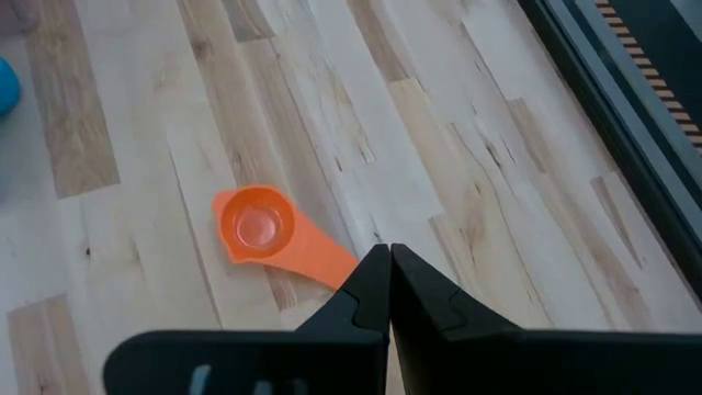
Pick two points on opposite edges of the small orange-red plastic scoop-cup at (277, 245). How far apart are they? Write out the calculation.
True size ~ 10.5 cm
Endpoints: (218, 193), (319, 281)
Size in pixels = sqrt((319 - 218)**2 + (281 - 193)**2) = 134 px
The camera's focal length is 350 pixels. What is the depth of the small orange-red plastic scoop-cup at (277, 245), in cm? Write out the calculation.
Depth = focal length * true size / size in pixels = 350 * 10.5 / 134 = 27.4 cm
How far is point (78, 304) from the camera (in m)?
0.26
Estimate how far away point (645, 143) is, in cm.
39.2
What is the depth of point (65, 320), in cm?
25.6
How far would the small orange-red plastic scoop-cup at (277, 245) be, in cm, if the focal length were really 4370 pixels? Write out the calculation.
Depth = focal length * true size / size in pixels = 4370 * 10.5 / 134 = 342.4 cm
